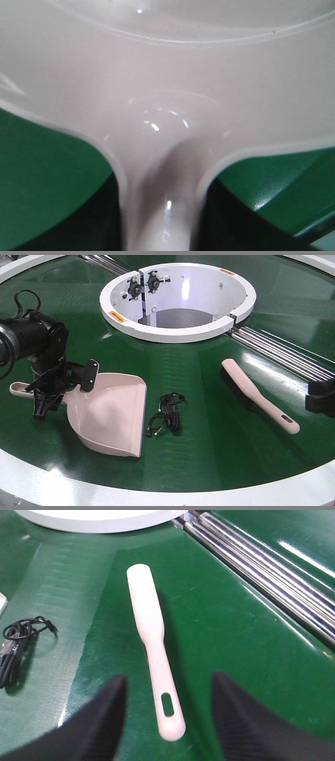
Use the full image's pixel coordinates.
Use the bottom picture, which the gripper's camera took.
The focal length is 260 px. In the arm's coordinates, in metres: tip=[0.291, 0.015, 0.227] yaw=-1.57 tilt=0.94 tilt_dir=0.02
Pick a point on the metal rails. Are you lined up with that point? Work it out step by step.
Metal rails: pixel (261, 572)
Going straight down, the gripper lands at: (166, 743)
Error right in the image ≈ 0.173 m
Error up in the image ≈ 0.306 m
Image right, in the arm's axes = (cos(yaw), sin(yaw)) = (cos(-1.57), sin(-1.57)) = (0.001, -1.000)
Image up, in the arm's axes = (-sin(yaw), cos(yaw)) = (1.000, 0.001)
Move = error right × image right + error up × image up = 0.173 × (0.001, -1.000) + 0.306 × (1.000, 0.001) = (0.306, -0.173) m
Goal = tip + move = (0.291, 0.015) + (0.306, -0.173) = (0.597, -0.158) m
Length of the move = √(0.306² + (-0.173)²) = 0.352 m
Lined up (within 0.02 m)? 0.352 ≥ 0.02, so no
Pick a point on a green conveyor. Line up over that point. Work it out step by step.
Green conveyor: pixel (225, 666)
Going straight down, the gripper lands at: (166, 743)
Error right in the image ≈ 0.085 m
Error up in the image ≈ 0.115 m
Image right, in the arm's axes = (cos(yaw), sin(yaw)) = (cos(-1.57), sin(-1.57)) = (0.001, -1.000)
Image up, in the arm's axes = (-sin(yaw), cos(yaw)) = (1.000, 0.001)
Move = error right × image right + error up × image up = 0.085 × (0.001, -1.000) + 0.115 × (1.000, 0.001) = (0.115, -0.085) m
Goal = tip + move = (0.291, 0.015) + (0.115, -0.085) = (0.406, -0.070) m
Length of the move = √(0.115² + (-0.085)²) = 0.143 m
Lined up before the move (within 0.02 m)? 0.143 ≥ 0.02, so no
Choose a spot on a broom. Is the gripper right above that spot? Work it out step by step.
Broom: pixel (148, 622)
Going straight down, the gripper lands at: (166, 743)
Error right in the image ≈ -0.027 m
Error up in the image ≈ 0.156 m
Image right, in the arm's axes = (cos(yaw), sin(yaw)) = (cos(-1.57), sin(-1.57)) = (0.001, -1.000)
Image up, in the arm's axes = (-sin(yaw), cos(yaw)) = (1.000, 0.001)
Move = error right × image right + error up × image up = -0.027 × (0.001, -1.000) + 0.156 × (1.000, 0.001) = (0.156, 0.027) m
Goal = tip + move = (0.291, 0.015) + (0.156, 0.027) = (0.447, 0.042) m
Length of the move = √(0.156² + 0.027²) = 0.158 m
Lined up (within 0.02 m)? 0.158 ≥ 0.02, so no
